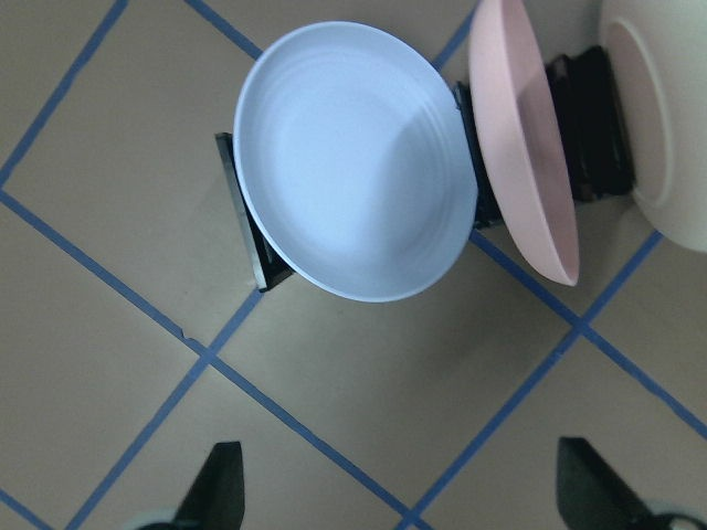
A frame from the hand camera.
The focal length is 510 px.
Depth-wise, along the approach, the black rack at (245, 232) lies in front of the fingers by 0.224 m.
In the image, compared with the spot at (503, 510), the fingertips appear higher.
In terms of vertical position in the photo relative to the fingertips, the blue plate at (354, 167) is further up.
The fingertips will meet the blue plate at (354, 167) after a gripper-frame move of 0.016 m to the left, 0.107 m up and 0.249 m forward.
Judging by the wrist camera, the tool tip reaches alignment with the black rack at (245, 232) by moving up.
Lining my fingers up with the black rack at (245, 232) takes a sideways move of 0.096 m to the left.
